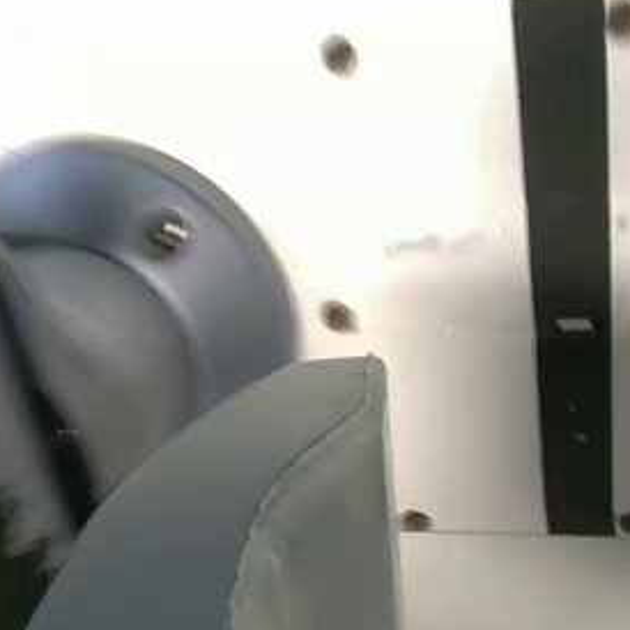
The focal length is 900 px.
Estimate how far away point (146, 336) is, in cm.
22.1
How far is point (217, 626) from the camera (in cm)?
7.7
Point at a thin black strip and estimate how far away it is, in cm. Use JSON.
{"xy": [566, 242], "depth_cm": 22.1}
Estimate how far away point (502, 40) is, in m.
0.200
